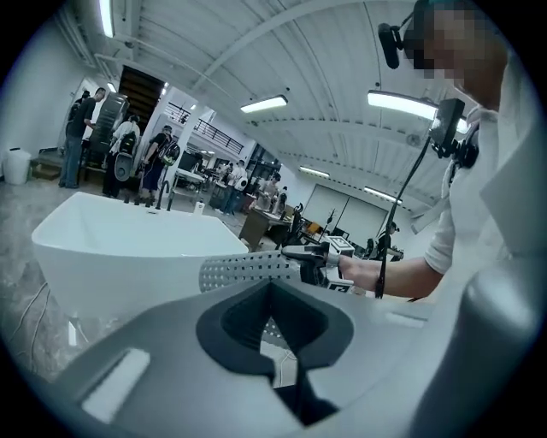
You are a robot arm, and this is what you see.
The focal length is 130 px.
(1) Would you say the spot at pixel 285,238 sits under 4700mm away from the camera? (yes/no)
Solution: Yes
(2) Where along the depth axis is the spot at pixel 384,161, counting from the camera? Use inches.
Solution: Roughly 85.7in
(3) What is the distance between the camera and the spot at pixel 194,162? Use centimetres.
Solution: Roughly 304.6cm
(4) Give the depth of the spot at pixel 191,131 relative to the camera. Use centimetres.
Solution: Roughly 237.2cm
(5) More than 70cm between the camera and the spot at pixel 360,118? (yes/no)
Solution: Yes
